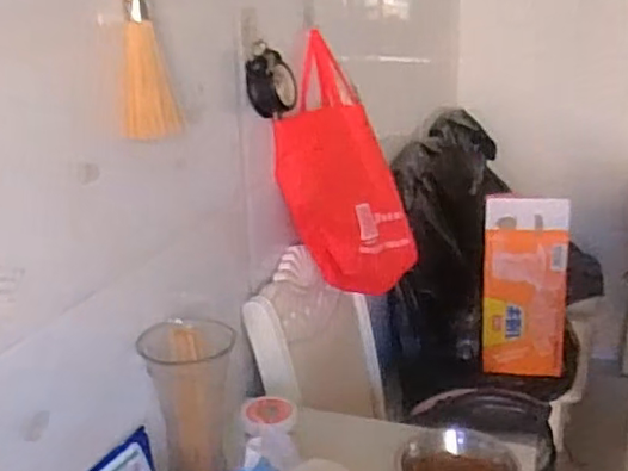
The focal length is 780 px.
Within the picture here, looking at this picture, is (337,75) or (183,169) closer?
(183,169)

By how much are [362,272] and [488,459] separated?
0.441 meters

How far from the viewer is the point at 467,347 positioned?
1.976m

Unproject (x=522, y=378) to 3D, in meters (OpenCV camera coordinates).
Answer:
(0.519, 0.357, 1.927)

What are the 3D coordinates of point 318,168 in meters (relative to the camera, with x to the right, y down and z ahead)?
(0.007, -0.114, 1.333)

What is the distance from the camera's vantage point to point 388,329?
2.007 m

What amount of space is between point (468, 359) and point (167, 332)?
45.11 inches

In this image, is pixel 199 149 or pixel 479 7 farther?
pixel 479 7

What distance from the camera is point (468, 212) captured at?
7.019 feet

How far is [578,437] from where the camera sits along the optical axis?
2298 millimetres

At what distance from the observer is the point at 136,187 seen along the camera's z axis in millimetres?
920

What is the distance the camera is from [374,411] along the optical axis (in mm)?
1585

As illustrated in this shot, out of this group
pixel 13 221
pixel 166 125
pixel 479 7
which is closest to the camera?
pixel 13 221

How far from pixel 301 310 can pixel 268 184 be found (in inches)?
8.99

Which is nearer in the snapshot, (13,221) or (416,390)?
(13,221)

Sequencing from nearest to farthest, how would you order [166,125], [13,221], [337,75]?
[13,221], [166,125], [337,75]

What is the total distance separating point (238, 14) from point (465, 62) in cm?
179.0

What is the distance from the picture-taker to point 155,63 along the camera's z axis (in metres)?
0.882

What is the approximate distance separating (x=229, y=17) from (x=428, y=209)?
3.302 ft

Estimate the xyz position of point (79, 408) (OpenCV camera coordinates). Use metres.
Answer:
(-0.258, 0.191, 0.863)

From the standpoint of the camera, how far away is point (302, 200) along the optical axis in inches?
52.61

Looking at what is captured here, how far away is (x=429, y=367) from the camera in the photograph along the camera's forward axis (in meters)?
1.978

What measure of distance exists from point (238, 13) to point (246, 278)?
1.325 feet
